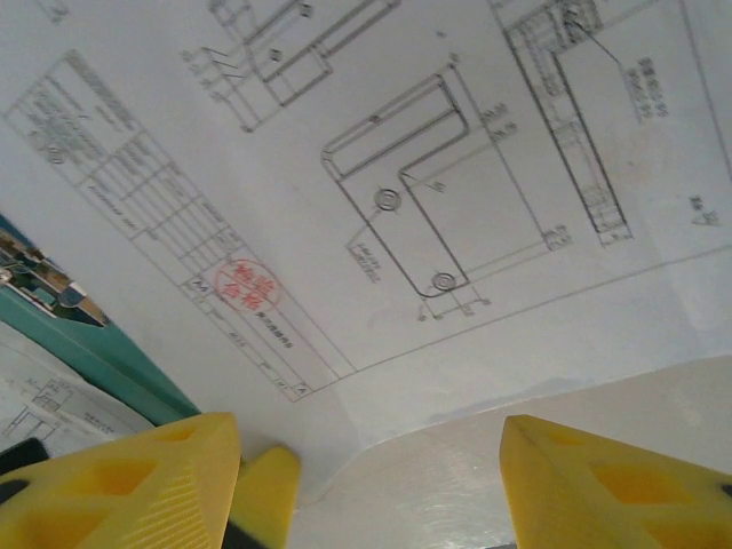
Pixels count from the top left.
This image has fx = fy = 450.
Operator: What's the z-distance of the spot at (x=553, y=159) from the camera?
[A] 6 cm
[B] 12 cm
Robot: B
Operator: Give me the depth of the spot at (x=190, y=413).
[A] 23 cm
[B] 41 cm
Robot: A
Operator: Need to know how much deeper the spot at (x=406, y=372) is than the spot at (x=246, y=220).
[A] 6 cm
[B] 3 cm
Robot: B
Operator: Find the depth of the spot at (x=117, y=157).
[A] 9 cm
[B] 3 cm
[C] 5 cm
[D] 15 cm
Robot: D
